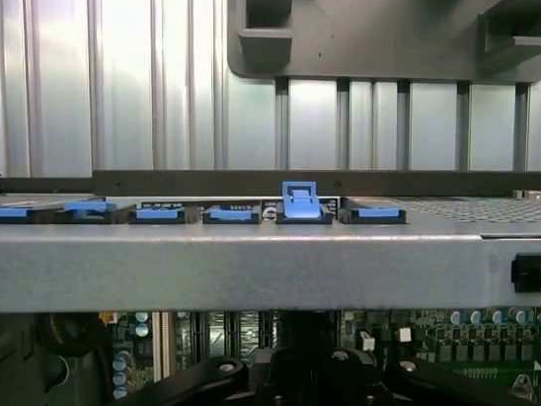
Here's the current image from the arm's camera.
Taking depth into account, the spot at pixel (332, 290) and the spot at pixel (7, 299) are 7 centimetres apart.
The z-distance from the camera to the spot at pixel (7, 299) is 9 centimetres.
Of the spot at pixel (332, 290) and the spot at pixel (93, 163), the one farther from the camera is the spot at pixel (93, 163).
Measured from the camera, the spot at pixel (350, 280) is 9 centimetres away.
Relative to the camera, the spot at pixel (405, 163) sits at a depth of 25 centimetres.
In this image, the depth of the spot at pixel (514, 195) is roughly 23 centimetres.
